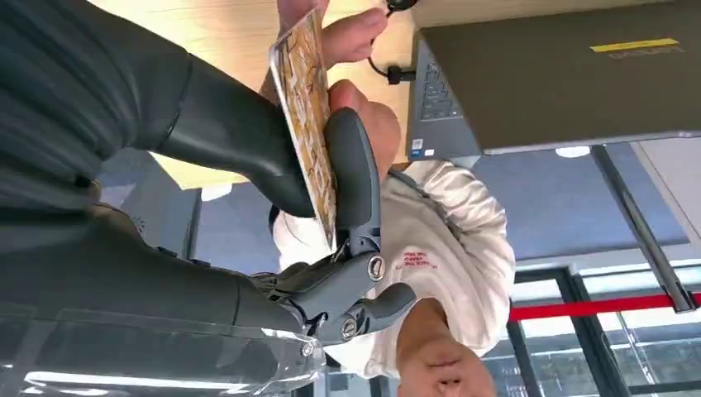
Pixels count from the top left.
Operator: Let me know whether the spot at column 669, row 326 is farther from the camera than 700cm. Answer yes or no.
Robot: no
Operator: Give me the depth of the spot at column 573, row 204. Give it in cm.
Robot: approximately 244cm
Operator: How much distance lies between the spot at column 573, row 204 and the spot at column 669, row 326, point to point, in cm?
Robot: approximately 185cm
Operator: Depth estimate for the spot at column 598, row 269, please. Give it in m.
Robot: approximately 3.36m
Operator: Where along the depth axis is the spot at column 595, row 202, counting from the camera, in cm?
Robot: approximately 243cm
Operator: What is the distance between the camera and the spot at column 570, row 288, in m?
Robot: approximately 3.30m
